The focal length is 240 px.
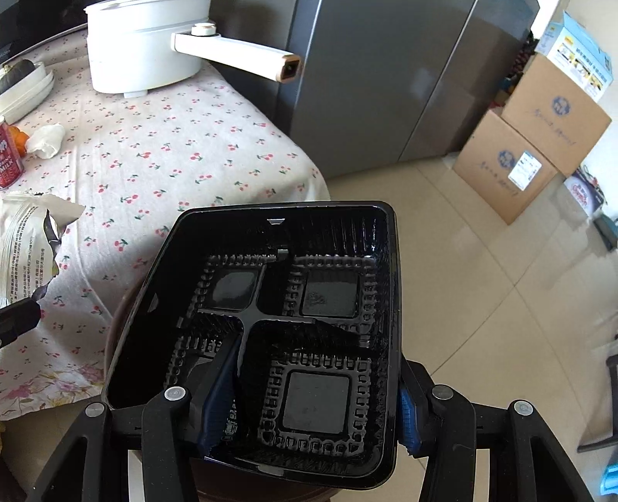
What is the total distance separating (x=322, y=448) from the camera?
8.7 cm

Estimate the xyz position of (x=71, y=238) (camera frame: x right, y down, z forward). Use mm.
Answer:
(-218, -20, 189)

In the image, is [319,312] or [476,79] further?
[476,79]

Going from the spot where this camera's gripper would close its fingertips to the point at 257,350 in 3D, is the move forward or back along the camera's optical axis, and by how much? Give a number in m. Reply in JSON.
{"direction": "back", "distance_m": 0.023}

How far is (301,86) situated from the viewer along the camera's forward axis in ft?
1.419

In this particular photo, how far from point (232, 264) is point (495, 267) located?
34.72 inches

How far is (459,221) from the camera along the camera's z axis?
826mm

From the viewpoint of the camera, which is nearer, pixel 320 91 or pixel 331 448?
pixel 331 448

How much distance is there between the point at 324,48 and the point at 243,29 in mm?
273

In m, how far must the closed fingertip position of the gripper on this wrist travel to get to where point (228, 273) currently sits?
0.053

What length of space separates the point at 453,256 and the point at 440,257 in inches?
2.08

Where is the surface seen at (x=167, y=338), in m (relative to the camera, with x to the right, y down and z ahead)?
(-0.069, 0.038, 0.120)

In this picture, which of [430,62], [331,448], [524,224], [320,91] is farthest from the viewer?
[524,224]

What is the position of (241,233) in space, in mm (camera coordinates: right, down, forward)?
(-33, -13, 136)

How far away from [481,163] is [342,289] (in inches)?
43.04

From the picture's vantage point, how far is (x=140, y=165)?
0.844ft

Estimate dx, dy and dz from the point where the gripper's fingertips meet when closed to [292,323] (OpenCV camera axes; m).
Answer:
(-0.008, -0.012, -0.024)

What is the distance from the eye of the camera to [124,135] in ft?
0.927

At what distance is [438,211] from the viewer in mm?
820

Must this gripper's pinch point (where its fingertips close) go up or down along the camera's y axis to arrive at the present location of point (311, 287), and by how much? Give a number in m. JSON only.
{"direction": "up", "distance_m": 0.024}

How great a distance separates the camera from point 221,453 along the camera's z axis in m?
0.078

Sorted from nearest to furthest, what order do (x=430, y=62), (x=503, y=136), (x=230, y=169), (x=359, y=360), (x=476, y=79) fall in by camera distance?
(x=359, y=360)
(x=230, y=169)
(x=430, y=62)
(x=476, y=79)
(x=503, y=136)

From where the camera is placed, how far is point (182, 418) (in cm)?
6.5

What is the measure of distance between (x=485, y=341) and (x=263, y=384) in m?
0.695

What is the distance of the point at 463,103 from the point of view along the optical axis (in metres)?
0.745

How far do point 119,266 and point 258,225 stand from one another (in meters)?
0.163

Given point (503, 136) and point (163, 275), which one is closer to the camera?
point (163, 275)
